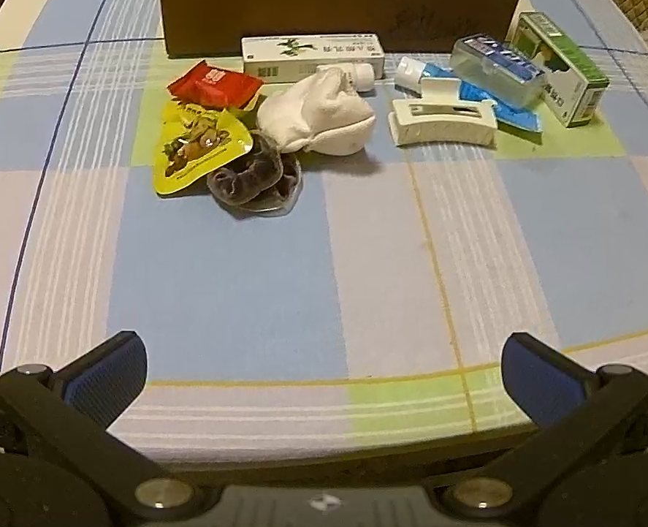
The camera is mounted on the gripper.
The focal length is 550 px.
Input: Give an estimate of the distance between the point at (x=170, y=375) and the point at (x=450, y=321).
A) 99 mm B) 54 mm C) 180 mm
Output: C
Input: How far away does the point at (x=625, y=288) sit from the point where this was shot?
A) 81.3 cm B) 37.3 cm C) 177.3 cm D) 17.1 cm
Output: B
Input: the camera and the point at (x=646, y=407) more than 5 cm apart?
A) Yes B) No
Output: A
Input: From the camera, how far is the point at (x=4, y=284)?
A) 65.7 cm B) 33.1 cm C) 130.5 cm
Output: B
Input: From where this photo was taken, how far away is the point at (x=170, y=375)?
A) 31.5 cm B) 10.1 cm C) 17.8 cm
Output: A
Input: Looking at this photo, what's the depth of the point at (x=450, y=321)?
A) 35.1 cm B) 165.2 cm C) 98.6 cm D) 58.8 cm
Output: A
